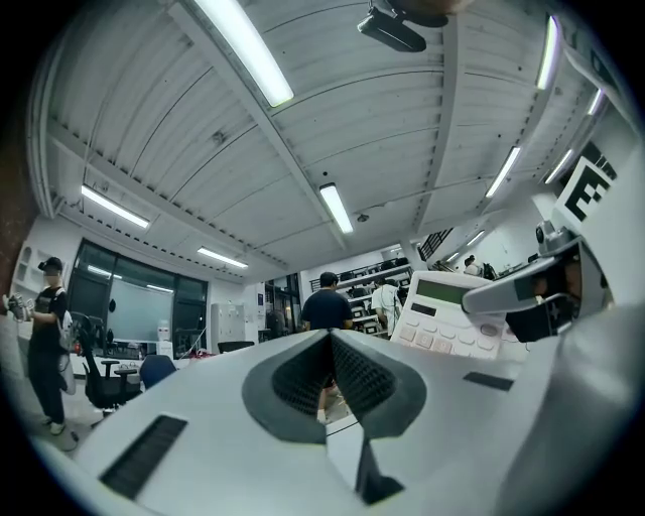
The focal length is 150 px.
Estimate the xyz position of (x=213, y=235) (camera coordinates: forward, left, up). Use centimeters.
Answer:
(227.1, 195.5, 36.5)

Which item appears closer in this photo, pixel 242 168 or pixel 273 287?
pixel 242 168

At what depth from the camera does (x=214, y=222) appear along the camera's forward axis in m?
2.228

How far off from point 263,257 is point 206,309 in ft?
7.209

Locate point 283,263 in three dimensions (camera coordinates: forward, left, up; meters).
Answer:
(4.215, 1.199, -0.205)

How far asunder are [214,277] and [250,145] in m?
3.588

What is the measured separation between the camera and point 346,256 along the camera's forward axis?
12.892 feet

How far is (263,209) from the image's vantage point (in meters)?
2.249

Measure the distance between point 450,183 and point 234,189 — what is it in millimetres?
3691

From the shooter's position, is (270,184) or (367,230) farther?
(367,230)

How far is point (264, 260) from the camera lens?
3.507 metres

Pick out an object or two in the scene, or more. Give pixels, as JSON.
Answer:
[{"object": "calculator", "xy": [443, 318]}]

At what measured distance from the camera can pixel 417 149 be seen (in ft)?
5.361

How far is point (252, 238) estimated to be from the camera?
2892 millimetres

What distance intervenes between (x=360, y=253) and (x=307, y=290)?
2.117 m

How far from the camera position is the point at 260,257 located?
3.393 m

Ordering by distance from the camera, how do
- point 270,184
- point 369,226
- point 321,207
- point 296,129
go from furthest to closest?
point 369,226 → point 321,207 → point 270,184 → point 296,129

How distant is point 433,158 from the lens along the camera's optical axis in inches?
67.95
